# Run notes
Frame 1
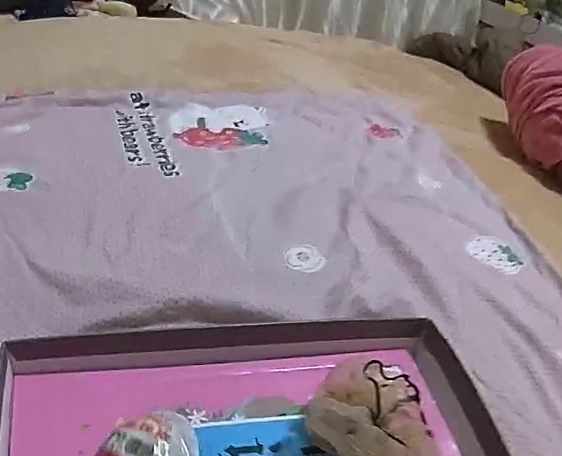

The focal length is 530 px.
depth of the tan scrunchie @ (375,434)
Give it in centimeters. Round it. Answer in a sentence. The range from the camera to the tan scrunchie @ (375,434) is 26 cm.
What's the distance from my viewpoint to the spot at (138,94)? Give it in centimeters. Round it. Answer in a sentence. The spot at (138,94) appears at a camera distance of 73 cm.
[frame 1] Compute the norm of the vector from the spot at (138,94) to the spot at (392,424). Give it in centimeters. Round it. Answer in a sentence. The spot at (138,94) and the spot at (392,424) are 61 cm apart.
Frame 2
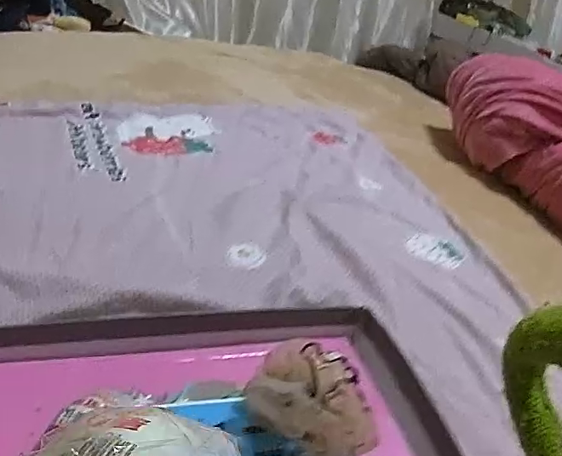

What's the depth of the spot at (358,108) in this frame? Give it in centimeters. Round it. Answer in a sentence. The estimated depth of the spot at (358,108) from the camera is 112 cm.
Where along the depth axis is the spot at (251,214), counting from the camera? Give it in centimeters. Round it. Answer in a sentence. The spot at (251,214) has a depth from the camera of 54 cm.
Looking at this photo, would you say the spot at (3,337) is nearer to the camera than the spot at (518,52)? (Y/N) Y
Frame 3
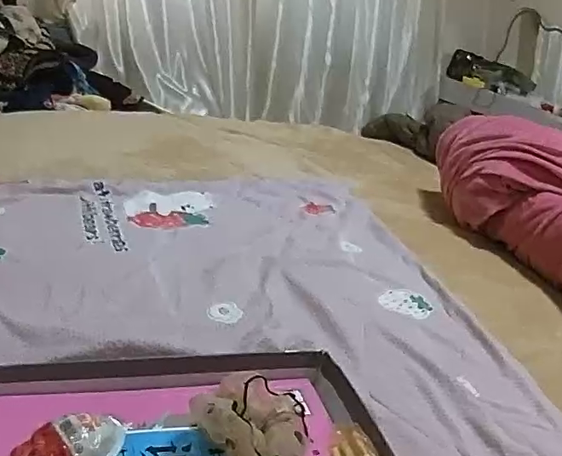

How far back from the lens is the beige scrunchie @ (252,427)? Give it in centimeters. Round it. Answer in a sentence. The depth of the beige scrunchie @ (252,427) is 33 cm.
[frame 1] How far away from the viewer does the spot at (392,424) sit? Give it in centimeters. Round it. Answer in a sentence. The depth of the spot at (392,424) is 27 cm.
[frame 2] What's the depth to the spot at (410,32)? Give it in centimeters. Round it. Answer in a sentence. Seen from the camera, the spot at (410,32) lies at a depth of 300 cm.
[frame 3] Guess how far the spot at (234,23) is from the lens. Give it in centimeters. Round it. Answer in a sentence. The depth of the spot at (234,23) is 250 cm.
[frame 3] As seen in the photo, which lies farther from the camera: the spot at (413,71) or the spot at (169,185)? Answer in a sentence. In terms of distance to the camera, between the spot at (413,71) and the spot at (169,185) the larger belongs to the spot at (413,71).
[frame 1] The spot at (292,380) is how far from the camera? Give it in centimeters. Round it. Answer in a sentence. The distance between the lens and the spot at (292,380) is 34 cm.
